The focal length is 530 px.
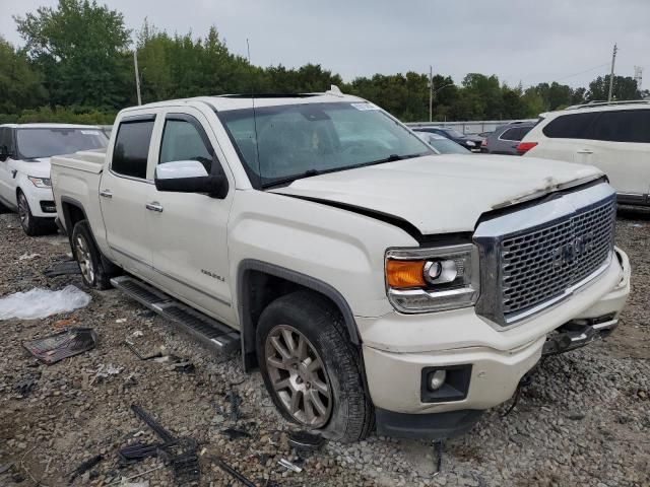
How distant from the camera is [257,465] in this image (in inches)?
110

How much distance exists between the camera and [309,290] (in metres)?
2.80

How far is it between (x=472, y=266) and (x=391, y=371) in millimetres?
578

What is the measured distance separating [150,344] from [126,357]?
260 mm

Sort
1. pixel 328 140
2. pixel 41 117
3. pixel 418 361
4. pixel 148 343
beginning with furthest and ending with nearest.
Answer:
1. pixel 41 117
2. pixel 148 343
3. pixel 328 140
4. pixel 418 361

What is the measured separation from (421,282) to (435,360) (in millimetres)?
334

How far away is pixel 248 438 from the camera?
301cm

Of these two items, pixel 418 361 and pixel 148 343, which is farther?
pixel 148 343

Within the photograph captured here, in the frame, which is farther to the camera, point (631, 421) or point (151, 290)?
point (151, 290)

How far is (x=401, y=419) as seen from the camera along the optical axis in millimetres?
2449

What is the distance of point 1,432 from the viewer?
10.6 feet

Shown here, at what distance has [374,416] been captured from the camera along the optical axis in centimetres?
265

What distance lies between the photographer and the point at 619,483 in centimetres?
252

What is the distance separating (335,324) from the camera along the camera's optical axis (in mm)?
2615

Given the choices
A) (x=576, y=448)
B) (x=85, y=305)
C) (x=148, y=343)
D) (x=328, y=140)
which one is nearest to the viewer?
(x=576, y=448)

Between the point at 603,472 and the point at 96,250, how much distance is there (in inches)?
192

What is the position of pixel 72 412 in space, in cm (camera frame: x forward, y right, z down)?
(341, -162, 109)

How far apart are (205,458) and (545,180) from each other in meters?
2.31

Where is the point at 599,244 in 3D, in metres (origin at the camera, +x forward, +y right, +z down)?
(2.98, 1.54, 0.00)

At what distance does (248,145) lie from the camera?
131 inches

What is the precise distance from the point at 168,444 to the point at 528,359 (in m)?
2.00

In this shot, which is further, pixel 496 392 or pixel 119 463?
pixel 119 463

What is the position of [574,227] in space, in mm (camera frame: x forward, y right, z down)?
(2660, 1251, -79)
